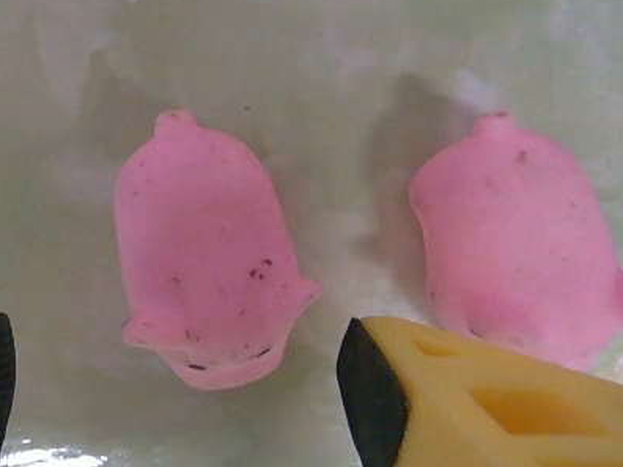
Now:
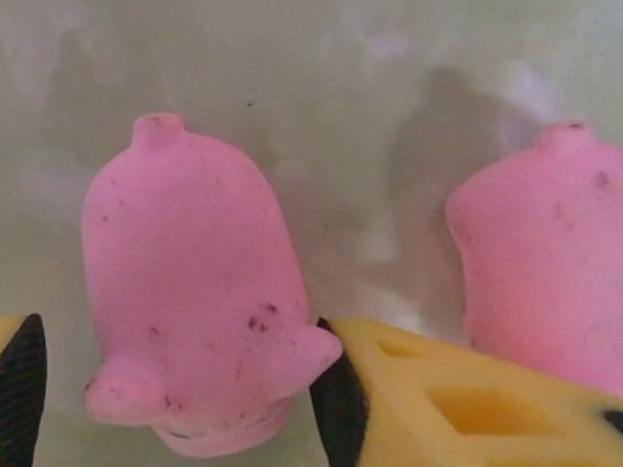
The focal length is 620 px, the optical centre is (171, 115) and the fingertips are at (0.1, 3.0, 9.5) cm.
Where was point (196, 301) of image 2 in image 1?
[208, 257]
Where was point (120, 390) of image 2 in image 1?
[151, 325]
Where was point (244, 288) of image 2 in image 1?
[246, 246]
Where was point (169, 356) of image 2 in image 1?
[188, 299]
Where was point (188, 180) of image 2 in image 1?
[200, 162]
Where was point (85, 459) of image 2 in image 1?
[112, 404]
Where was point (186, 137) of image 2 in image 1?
[198, 130]
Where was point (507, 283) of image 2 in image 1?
[453, 242]
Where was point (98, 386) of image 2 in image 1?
[133, 322]
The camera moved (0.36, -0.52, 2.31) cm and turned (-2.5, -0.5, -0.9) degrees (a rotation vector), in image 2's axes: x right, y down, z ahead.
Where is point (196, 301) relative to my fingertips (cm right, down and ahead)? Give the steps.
In image 1: (208, 257)
Lens distortion: small
Without the rotation = (208, 257) rotated by (2.5, 0.5, 0.9) degrees = (211, 229)
Disparity in y = 229 - 301 = -72 px
Pixels from centre = 229 - 115 = 114 px
Depth = (focal length × move down - pixels from centre × move ahead) / disparity = (620 × (-0.52) - 114 × 2.31) / (-72) = (-322.4 - 263.34) / (-72) = -585.74 / (-72) = 8.1 cm
Right of the camera = (x - centre x) × depth / focal length = (196 - 171) × 8.1 / 620 = 0.3 cm
Down from the camera = (y - centre y) × depth / focal length = (301 - 115) × 8.1 / 620 = 2.4 cm
Offset = (right, down, depth) - fingertips = (0.3, 2.4, 8.1) - (0.1, 3.0, 9.5) = (0.2, -0.6, -1.4) cm
Would closing now pinch that exact spot? maybe
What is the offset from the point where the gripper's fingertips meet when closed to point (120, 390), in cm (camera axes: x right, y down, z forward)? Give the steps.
In image 1: (151, 325)
Lens distortion: small
Without the rotation = (151, 325) rotated by (2.5, 0.5, 0.9) degrees = (154, 295)
Disparity in y = 295 - 390 = -95 px
Pixels from centre = 295 - 115 = 180 px
Depth = (focal length × move down - pixels from centre × move ahead) / disparity = (620 × (-0.52) - 180 × 2.31) / (-95) = (-322.4 - 415.8) / (-95) = -738.2 / (-95) = 7.8 cm
Right of the camera = (x - centre x) × depth / focal length = (120 - 171) × 7.8 / 620 = -0.6 cm
Down from the camera = (y - centre y) × depth / focal length = (390 - 115) × 7.8 / 620 = 3.5 cm
Offset = (right, down, depth) - fingertips = (-0.6, 3.5, 7.8) - (0.1, 3.0, 9.5) = (-0.7, 0.5, -1.7) cm
Would closing now pinch that exact spot? yes
